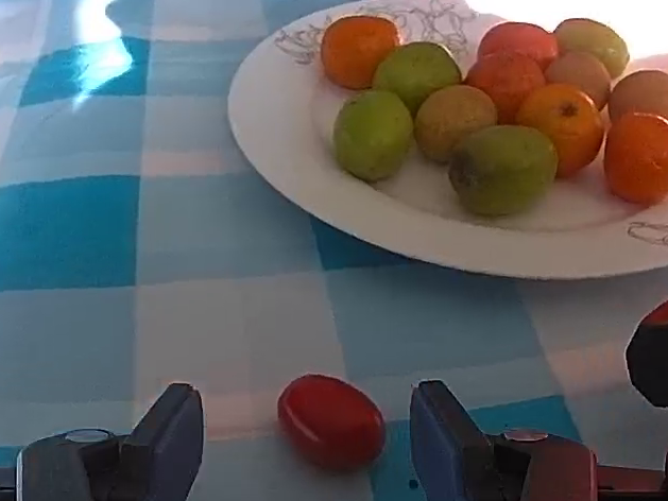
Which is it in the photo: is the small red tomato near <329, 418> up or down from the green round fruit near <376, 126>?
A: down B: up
A
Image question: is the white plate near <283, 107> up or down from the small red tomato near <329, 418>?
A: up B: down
A
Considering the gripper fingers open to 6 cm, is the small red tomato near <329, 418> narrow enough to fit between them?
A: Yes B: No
A
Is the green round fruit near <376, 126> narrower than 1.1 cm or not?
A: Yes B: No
B
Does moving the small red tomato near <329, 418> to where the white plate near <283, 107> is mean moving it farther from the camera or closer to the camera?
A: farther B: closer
A
